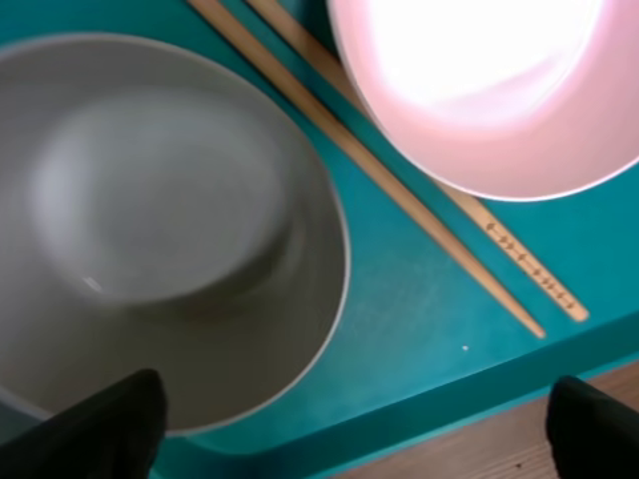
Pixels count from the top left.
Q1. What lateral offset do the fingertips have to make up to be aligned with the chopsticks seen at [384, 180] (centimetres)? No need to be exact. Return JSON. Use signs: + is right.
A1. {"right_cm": 1}

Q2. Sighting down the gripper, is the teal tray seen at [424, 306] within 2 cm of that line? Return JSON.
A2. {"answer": false}

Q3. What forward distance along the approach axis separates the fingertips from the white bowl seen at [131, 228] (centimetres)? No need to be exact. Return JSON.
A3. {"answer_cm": 8}

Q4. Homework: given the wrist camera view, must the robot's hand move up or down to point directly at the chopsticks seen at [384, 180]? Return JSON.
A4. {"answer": "up"}

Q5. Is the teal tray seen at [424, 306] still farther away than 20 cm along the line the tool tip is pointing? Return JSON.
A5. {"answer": false}

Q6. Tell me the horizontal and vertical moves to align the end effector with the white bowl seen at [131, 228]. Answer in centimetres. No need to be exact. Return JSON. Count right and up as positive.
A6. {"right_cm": -9, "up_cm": 0}

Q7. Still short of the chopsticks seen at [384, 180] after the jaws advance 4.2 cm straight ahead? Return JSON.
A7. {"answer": true}

